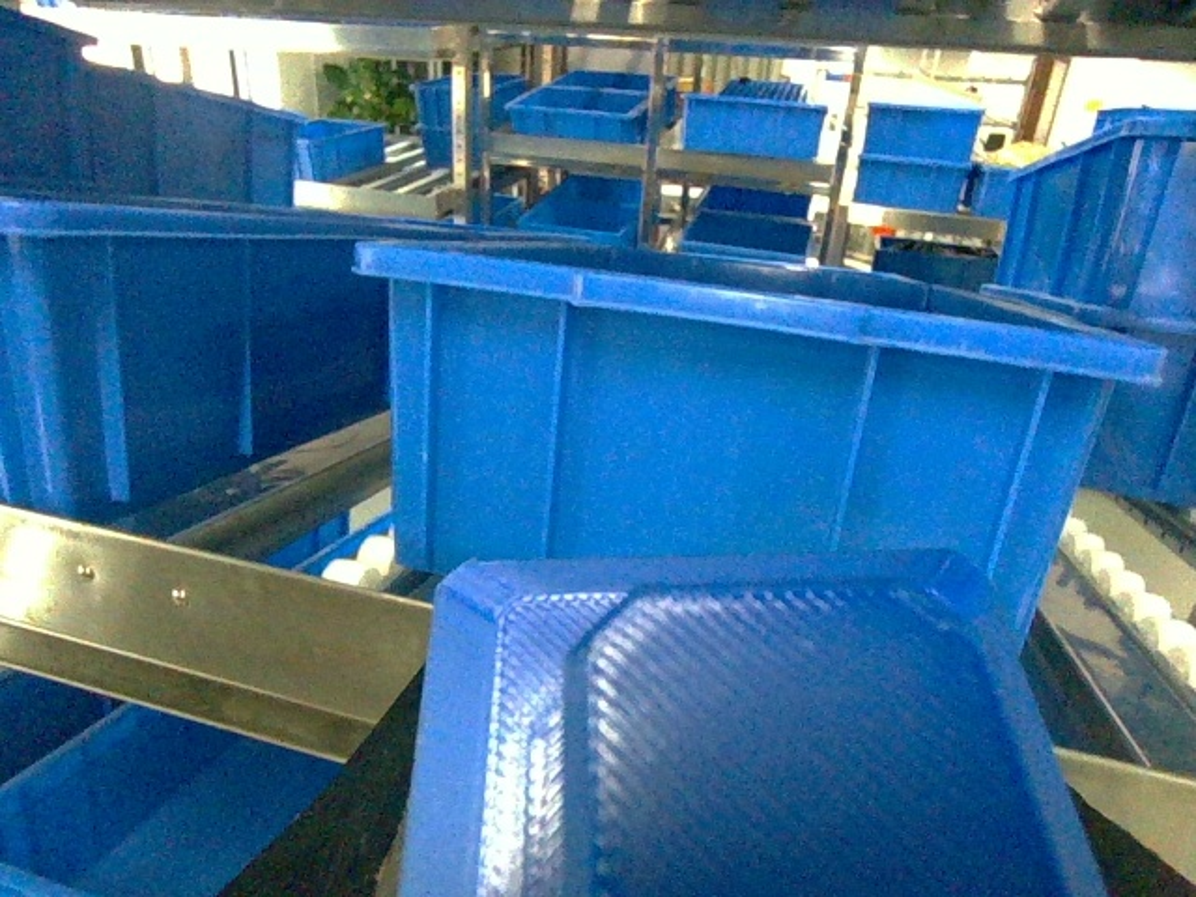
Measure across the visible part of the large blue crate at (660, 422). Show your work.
True size ≈ 30.6 cm
Edges: (392, 395), (1082, 465)
Apparent size = √((1082 − 392)² + (465 − 395)²) = 694 px
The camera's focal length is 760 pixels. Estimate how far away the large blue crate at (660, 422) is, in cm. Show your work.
Distance = focal length × true size / apparent size = 760 × 30.6 / 694 = 33.5 cm
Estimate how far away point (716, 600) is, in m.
0.086
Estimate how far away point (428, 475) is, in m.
0.377
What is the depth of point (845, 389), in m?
0.315
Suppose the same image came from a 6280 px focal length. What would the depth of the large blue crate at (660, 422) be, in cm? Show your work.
Distance = focal length × true size / apparent size = 6280 × 30.6 / 694 = 276.9 cm
